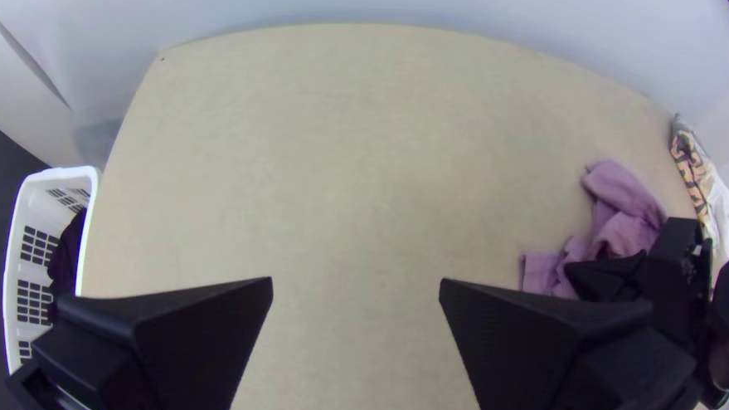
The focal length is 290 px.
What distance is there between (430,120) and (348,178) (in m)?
0.11

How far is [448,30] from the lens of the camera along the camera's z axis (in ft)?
1.15

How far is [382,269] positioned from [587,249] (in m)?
0.23

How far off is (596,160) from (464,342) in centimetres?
34.5

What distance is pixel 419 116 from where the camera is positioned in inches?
11.27

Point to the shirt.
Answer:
(624, 207)

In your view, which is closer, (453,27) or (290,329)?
(290,329)

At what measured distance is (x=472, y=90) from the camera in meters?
0.30

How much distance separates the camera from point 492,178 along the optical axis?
0.26 meters

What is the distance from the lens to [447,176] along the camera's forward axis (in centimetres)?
26.4

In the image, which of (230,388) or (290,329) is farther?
(290,329)

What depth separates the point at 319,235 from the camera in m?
0.24

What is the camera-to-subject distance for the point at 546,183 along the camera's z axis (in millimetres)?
264

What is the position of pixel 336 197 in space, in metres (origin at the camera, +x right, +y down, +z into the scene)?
(-0.025, -0.007, 0.255)

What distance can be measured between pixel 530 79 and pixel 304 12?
1.075 ft

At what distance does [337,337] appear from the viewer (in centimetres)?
21.5

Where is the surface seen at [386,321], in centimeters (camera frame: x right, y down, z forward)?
(1.8, 9.5, 22.0)

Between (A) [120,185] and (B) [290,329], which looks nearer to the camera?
(B) [290,329]
